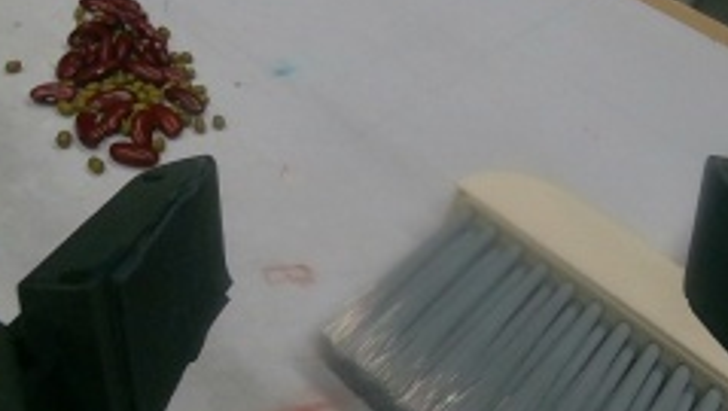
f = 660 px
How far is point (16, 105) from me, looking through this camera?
roughly 22.2 centimetres
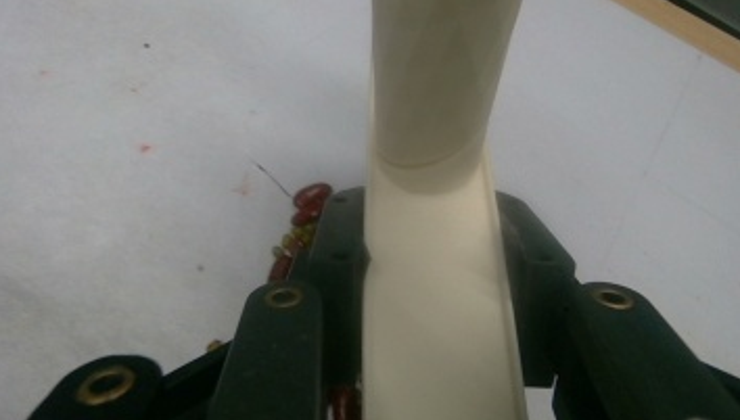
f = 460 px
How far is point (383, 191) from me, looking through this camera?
roughly 9.8 centimetres
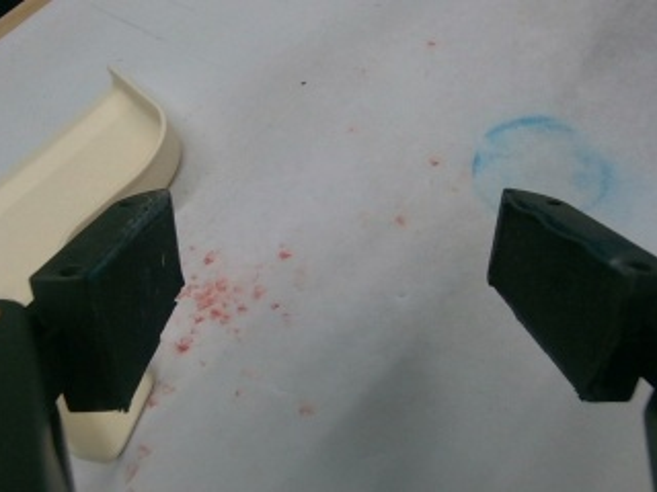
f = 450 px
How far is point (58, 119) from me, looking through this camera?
roughly 25.9 centimetres
